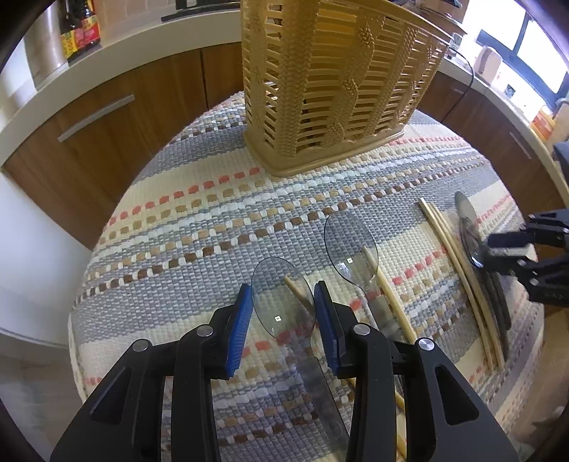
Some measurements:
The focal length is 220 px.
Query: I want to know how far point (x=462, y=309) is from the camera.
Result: 135 millimetres.
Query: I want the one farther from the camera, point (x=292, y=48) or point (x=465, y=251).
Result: Point (x=465, y=251).
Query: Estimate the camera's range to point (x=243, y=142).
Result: 188 millimetres.
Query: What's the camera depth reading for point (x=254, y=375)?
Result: 110 millimetres.
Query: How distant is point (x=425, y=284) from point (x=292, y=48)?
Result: 180 millimetres.
